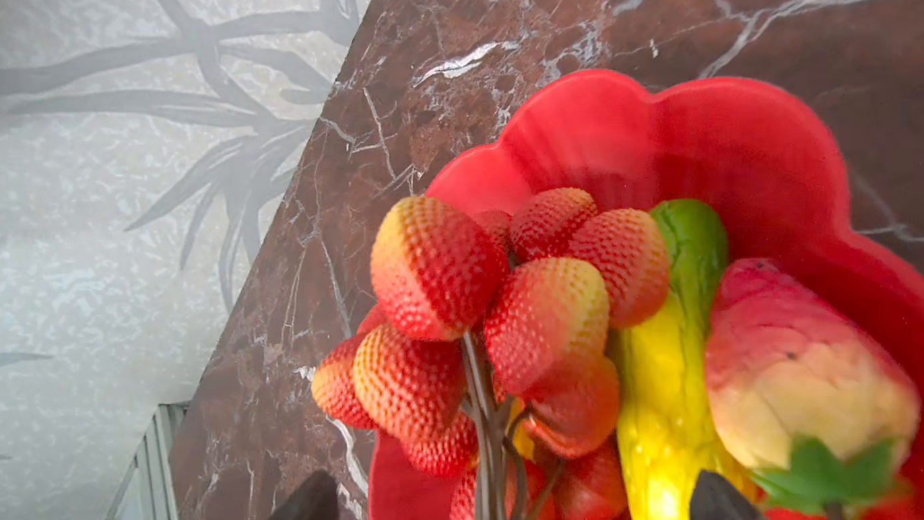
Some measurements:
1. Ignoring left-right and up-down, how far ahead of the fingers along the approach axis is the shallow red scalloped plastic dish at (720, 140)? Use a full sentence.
Along where the gripper points, the separation between its tips and the shallow red scalloped plastic dish is 0.117 m.
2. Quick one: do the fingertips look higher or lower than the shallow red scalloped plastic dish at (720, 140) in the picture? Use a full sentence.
In the picture, the fingertips appear lower than the shallow red scalloped plastic dish at (720, 140).
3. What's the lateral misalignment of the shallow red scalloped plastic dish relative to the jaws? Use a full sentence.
The arm's lateral step to align the jaws with the shallow red scalloped plastic dish is 0.088 m to the right.
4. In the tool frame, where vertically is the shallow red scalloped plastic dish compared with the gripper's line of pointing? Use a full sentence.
In the end effector's frame, the shallow red scalloped plastic dish's up/down displacement from the approach line is 0.035 m up.
